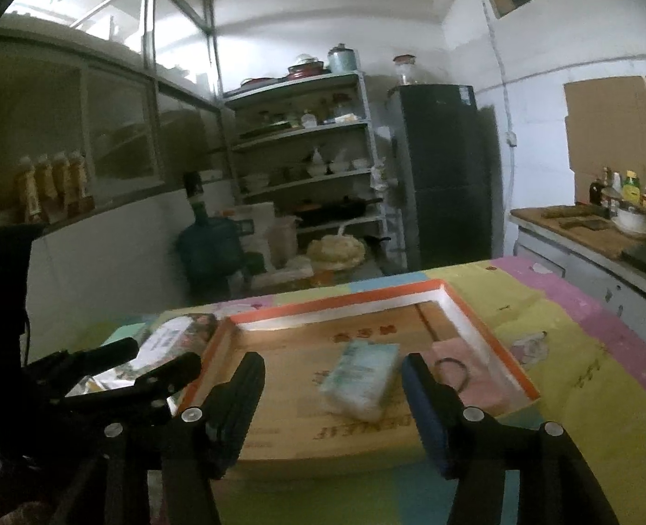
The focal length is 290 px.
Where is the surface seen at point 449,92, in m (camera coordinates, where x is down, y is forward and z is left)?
(-1.118, 1.475, -0.795)

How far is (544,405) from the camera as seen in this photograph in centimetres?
15.9

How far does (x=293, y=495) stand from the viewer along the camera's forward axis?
0.149 metres

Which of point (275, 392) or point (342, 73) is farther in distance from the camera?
point (342, 73)

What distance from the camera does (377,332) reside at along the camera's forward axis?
0.322 metres

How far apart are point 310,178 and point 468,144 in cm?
111.1

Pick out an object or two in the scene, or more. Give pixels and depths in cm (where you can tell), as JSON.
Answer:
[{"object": "table", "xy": [596, 384]}, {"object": "tissue pack", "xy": [363, 379], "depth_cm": 21.6}]

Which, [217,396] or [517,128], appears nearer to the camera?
[217,396]

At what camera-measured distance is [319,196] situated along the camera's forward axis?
7.163ft

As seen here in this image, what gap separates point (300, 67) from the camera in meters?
1.682

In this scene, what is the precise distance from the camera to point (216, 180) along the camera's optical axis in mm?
1612

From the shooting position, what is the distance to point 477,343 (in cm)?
24.8

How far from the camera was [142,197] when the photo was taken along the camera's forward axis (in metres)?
0.876

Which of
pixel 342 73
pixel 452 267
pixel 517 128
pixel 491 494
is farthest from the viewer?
pixel 342 73

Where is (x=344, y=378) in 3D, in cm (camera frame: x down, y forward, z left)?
(9.4, 22.0, -1.7)

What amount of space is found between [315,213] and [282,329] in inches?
67.45

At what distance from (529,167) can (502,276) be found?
5.127 ft

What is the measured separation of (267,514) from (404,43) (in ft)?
9.076
